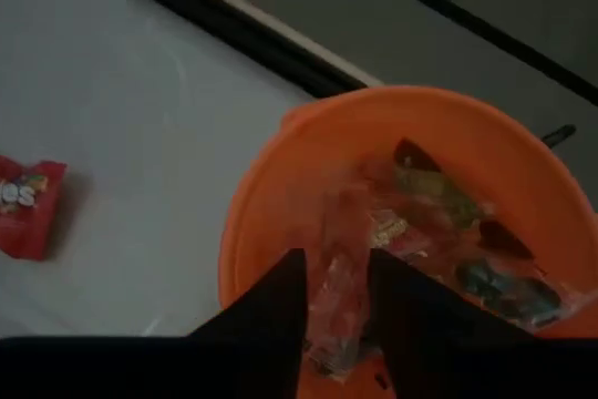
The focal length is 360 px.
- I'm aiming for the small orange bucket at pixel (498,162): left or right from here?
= right
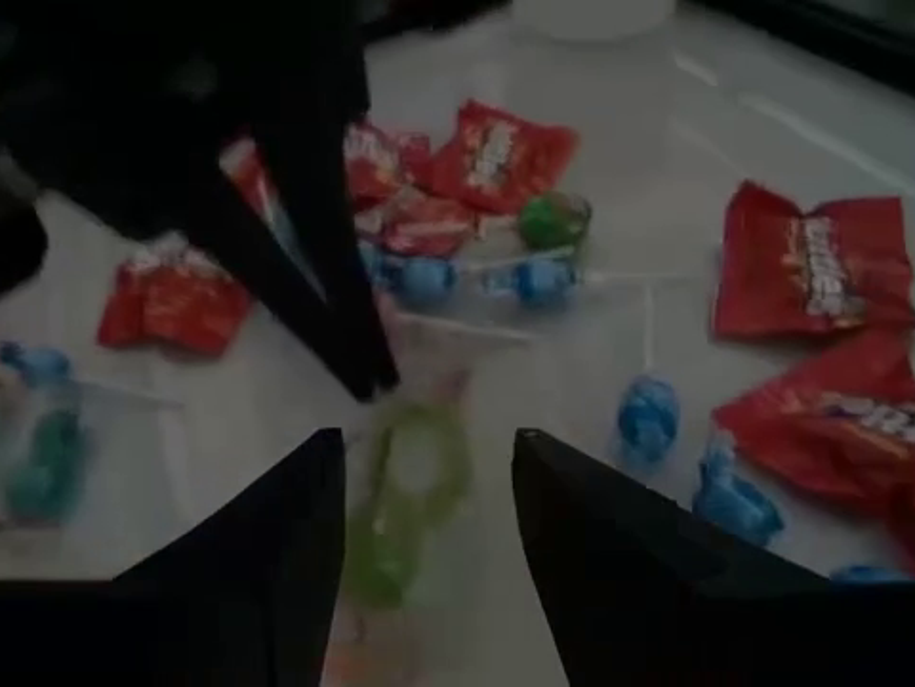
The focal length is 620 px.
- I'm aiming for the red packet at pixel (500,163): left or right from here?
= right
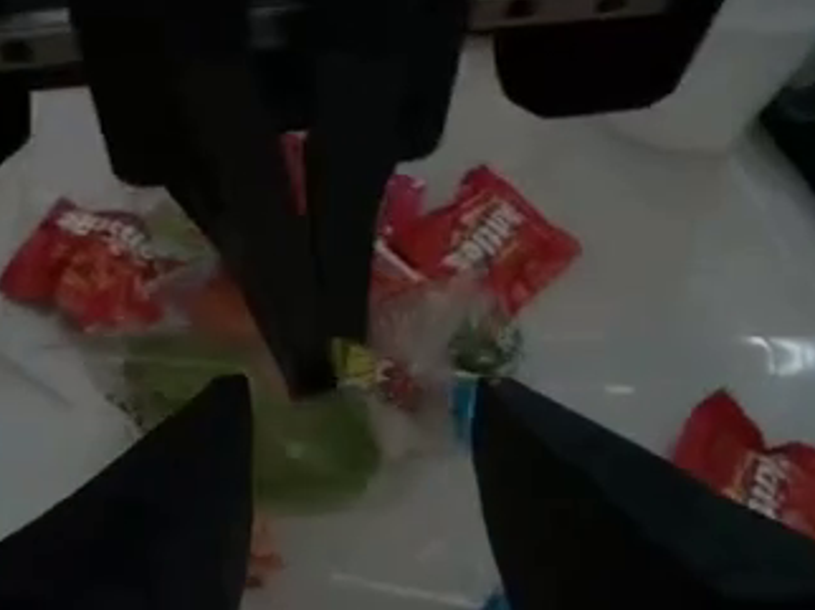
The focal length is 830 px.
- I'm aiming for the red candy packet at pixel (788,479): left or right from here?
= right
